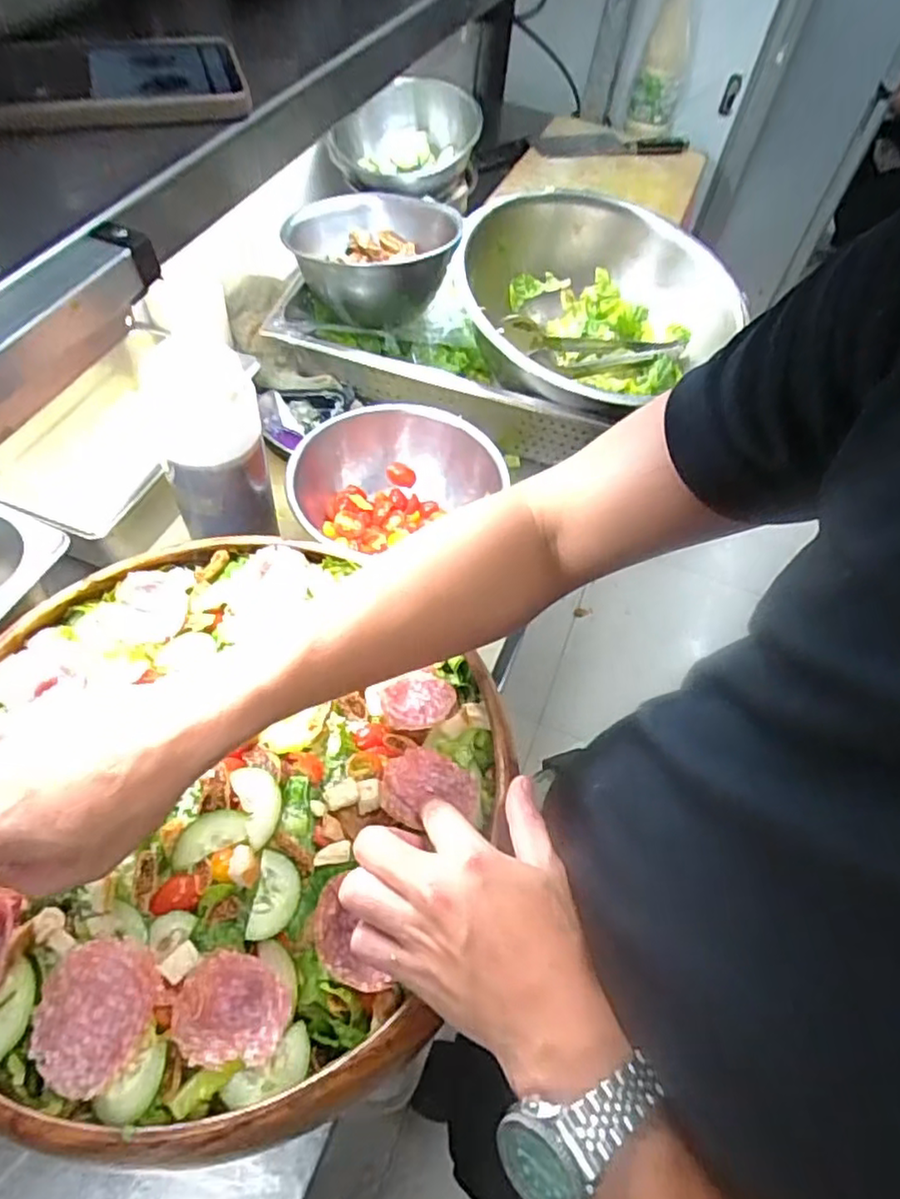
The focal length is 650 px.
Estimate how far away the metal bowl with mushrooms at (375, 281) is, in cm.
73.3
